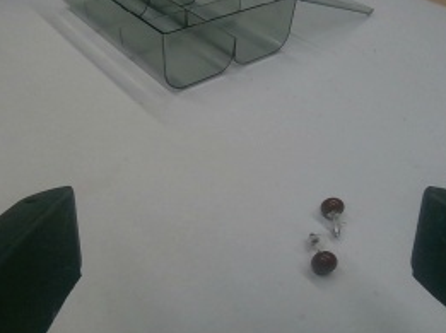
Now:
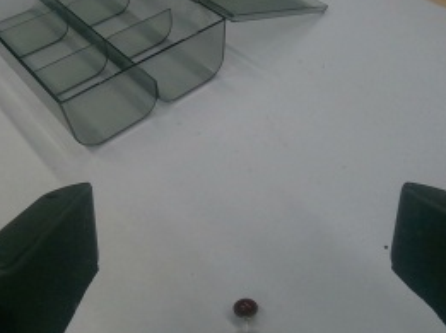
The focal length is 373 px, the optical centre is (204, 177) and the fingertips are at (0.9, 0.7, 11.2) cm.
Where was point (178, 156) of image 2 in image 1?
[253, 102]
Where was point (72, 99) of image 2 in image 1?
[172, 33]
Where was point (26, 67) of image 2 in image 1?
[126, 9]
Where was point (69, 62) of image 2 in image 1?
[156, 19]
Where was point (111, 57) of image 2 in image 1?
[191, 20]
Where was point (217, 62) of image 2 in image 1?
[284, 35]
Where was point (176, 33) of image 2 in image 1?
[250, 4]
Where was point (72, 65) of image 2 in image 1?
[160, 20]
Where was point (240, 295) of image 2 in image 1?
[327, 196]
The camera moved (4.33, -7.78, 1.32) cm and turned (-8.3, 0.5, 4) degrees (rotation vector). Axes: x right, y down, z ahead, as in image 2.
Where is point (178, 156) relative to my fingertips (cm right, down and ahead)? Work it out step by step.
Match in image 1: (253, 102)
Lens distortion: small
With the camera's turn undone = (253, 102) rotated by (8.3, -0.5, -4) degrees = (244, 41)
Parallax in y = 41 - 156 = -115 px
Pixels from centre = 41 - 177 = -136 px
Depth = (focal length × move down - pixels from centre × move ahead) / parallax = (373 × (-7.78) - (-136) × 1.32) / (-115) = (-2901.94 - (-179.52)) / (-115) = -2722.42 / (-115) = 23.7 cm
Right of the camera = (x - centre x) × depth / focal length = (178 - 204) × 23.7 / 373 = -1.7 cm
Down from the camera = (y - centre y) × depth / focal length = (156 - 177) × 23.7 / 373 = -1.3 cm
Offset = (right, down, depth) - fingertips = (-1.7, -1.3, 23.7) - (0.9, 0.7, 11.2) = (-2.6, -2.0, 12.5) cm
Would the fingertips close on that exact spot? no
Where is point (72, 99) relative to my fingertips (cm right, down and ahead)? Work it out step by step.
Match in image 1: (172, 33)
Lens distortion: small
With the camera's turn undone = (172, 33) rotated by (8.3, -0.5, -4) degrees = (154, -30)
Parallax in y = -30 - 99 = -129 px
Pixels from centre = -30 - 177 = -207 px
Depth = (focal length × move down - pixels from centre × move ahead) / parallax = (373 × (-7.78) - (-207) × 1.32) / (-129) = (-2901.94 - (-273.24)) / (-129) = -2628.7 / (-129) = 20.4 cm
Right of the camera = (x - centre x) × depth / focal length = (72 - 204) × 20.4 / 373 = -7.2 cm
Down from the camera = (y - centre y) × depth / focal length = (99 - 177) × 20.4 / 373 = -4.3 cm
Offset = (right, down, depth) - fingertips = (-7.2, -4.3, 20.4) - (0.9, 0.7, 11.2) = (-8.1, -5.0, 9.2) cm
Would the fingertips close on that exact spot? no
